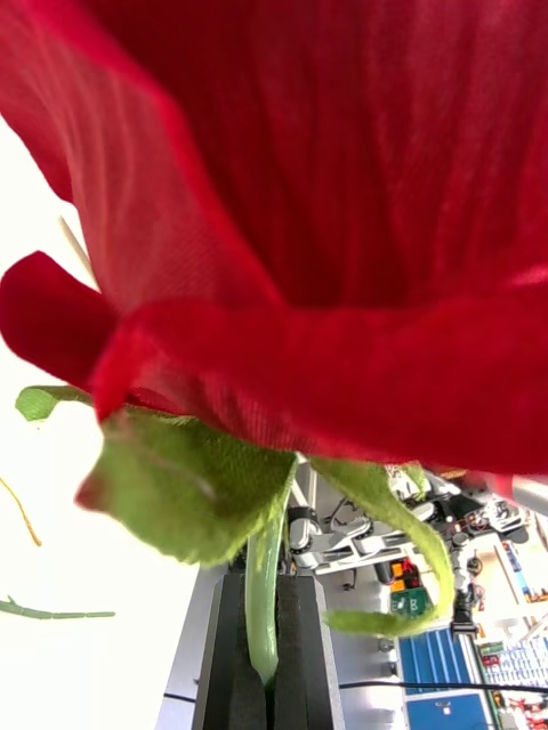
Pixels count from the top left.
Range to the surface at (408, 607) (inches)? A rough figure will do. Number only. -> 177
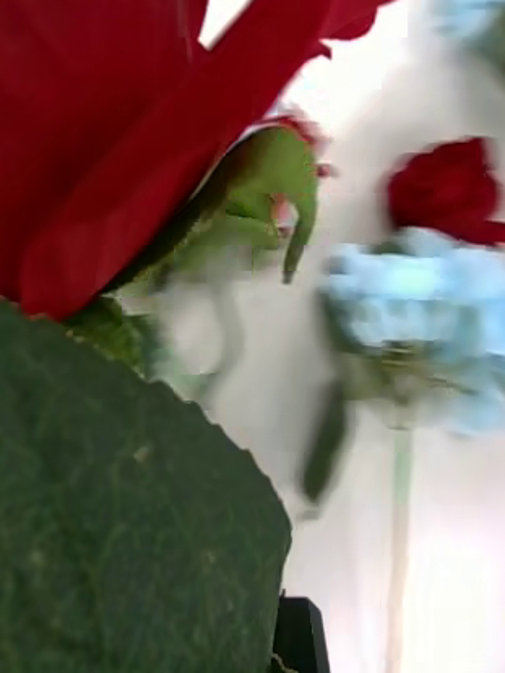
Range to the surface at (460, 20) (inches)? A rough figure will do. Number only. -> 18
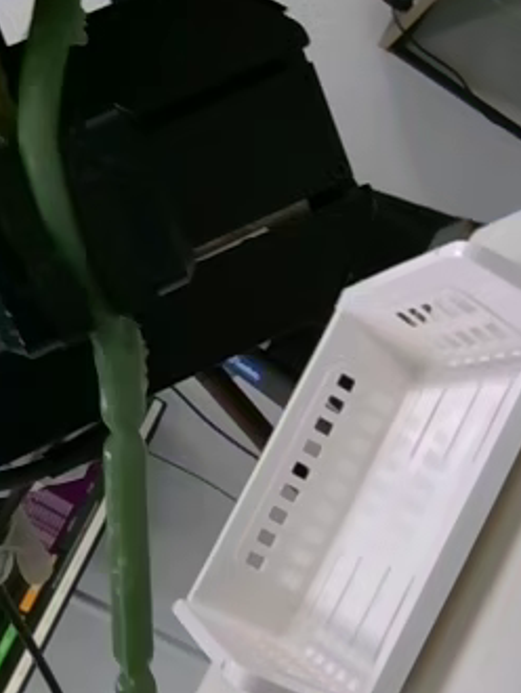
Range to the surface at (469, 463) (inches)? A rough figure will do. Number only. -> 26
